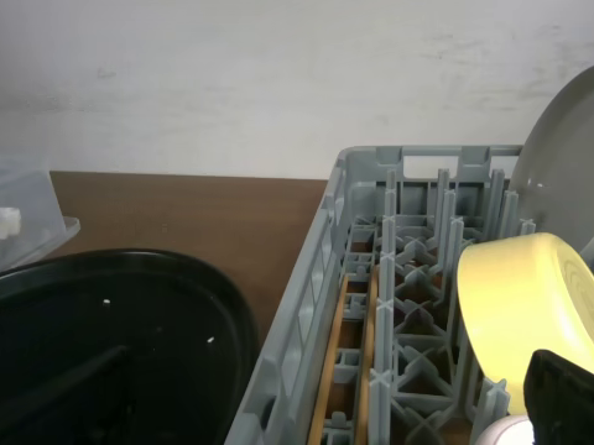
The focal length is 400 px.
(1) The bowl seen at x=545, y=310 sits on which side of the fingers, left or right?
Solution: right
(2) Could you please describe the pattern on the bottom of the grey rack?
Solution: An open lattice of crisscrossing bars.
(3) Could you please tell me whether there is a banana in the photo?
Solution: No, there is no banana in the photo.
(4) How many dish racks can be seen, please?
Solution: One dish rack.
